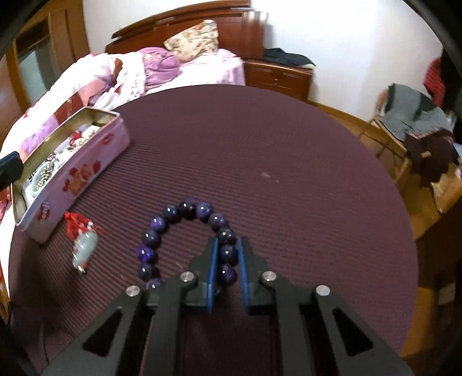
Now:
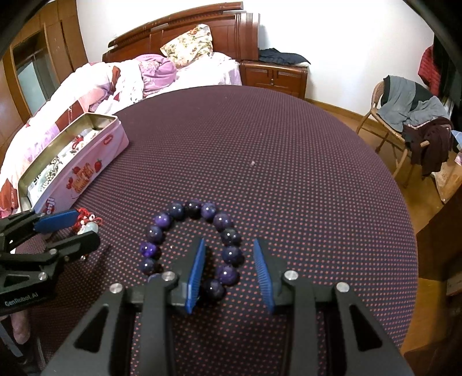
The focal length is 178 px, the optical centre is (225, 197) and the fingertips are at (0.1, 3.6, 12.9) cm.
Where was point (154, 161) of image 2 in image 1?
[155, 162]
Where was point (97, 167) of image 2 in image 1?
[95, 169]
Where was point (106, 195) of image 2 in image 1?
[104, 198]
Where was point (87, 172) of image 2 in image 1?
[84, 173]
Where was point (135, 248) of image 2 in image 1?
[131, 253]
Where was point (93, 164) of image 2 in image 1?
[92, 165]
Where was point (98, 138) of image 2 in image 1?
[98, 137]
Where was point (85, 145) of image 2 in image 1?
[83, 144]
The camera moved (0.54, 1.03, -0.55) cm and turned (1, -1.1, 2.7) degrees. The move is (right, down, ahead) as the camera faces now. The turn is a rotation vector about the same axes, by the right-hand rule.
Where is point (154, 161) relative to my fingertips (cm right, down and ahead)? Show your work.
Match in image 1: (155, 162)
Lens distortion: small
Corrected for the turn = (155, 162) rotated by (-1, 1.1, -2.7) degrees = (158, 169)
Shift in y = 169 - 161 = 8 px, too small to triangulate
Depth ≈ 20.1 cm
Right of the camera ≈ -8.6 cm
Down from the camera ≈ -4.4 cm
From the fingertips = (right, down, depth) - fingertips = (-8.6, -4.4, 20.1) - (0.1, 3.6, 12.9) = (-8.7, -8.0, 7.2) cm
Between the fingers? no
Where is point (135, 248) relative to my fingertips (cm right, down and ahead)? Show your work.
Match in image 1: (131, 253)
Lens distortion: too large to triangulate
Depth ≈ 13.4 cm
Right of the camera ≈ -7.7 cm
Down from the camera ≈ 4.3 cm
From the fingertips = (right, down, depth) - fingertips = (-7.7, 4.3, 13.4) - (0.1, 3.6, 12.9) = (-7.8, 0.7, 0.5) cm
Between the fingers? no
